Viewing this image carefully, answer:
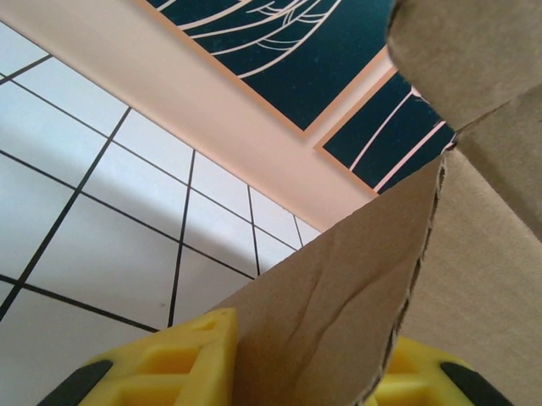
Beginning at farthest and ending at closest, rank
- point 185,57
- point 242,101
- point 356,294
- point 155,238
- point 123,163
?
1. point 242,101
2. point 185,57
3. point 123,163
4. point 155,238
5. point 356,294

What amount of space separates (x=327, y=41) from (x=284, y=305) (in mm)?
457

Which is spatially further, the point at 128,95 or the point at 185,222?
the point at 128,95

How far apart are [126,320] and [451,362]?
21.5 centimetres

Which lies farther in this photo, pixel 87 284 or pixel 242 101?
pixel 242 101

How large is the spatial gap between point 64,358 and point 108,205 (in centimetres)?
13.6

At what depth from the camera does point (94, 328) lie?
0.208 metres

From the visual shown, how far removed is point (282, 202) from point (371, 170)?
0.548 ft

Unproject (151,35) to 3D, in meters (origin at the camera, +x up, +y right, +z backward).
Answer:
(0.219, -0.152, -0.428)

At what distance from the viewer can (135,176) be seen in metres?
0.343

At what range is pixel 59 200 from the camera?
0.840 feet

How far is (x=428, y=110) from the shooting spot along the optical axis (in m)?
0.536

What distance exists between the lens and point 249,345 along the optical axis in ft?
0.281

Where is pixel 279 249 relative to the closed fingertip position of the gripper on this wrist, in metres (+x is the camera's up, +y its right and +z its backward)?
(-0.026, 0.011, -0.356)

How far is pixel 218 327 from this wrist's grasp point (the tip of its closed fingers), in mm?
20

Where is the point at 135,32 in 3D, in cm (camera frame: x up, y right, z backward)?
(22.0, -17.0, -42.4)

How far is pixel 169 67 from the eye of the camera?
17.79 inches

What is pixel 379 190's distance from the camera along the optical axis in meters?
0.618

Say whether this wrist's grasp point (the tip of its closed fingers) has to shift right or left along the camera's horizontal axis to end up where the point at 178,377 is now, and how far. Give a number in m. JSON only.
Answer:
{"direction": "left", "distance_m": 0.018}

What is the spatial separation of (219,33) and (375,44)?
0.217m

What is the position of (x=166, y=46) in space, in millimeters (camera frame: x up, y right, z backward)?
(208, -135, -438)

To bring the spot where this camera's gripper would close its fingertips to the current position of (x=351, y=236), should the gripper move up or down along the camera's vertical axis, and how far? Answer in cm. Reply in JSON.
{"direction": "up", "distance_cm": 2.6}

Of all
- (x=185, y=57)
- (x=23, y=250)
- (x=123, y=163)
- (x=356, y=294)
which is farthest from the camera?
(x=185, y=57)

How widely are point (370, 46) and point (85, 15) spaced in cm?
37.4

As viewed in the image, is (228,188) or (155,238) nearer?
(155,238)

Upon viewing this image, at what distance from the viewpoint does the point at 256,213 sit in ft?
1.568

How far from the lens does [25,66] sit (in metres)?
0.342
